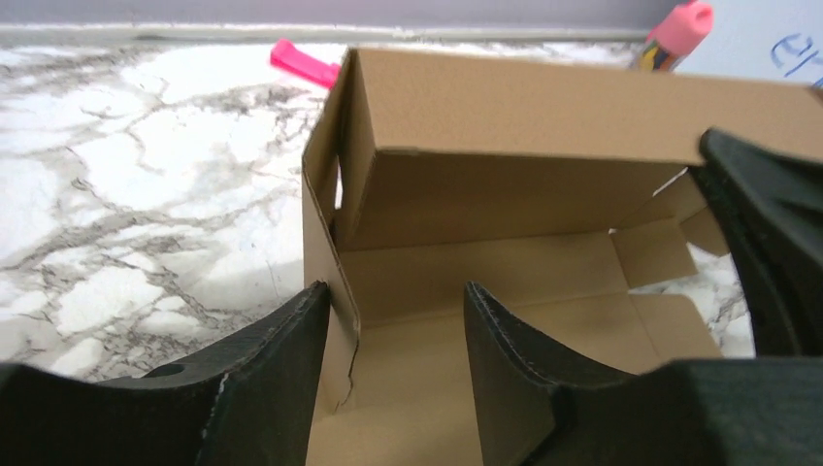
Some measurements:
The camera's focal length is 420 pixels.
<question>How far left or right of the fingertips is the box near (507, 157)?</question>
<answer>4.2 cm to the right</answer>
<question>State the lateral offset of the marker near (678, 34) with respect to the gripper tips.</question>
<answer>26.9 cm to the right</answer>
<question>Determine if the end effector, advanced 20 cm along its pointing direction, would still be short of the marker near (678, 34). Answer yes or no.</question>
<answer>yes</answer>
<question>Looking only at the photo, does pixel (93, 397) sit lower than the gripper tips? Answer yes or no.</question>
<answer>yes</answer>
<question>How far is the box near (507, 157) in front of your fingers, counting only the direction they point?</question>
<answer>4.2 cm</answer>
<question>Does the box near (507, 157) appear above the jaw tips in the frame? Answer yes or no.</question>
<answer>yes</answer>
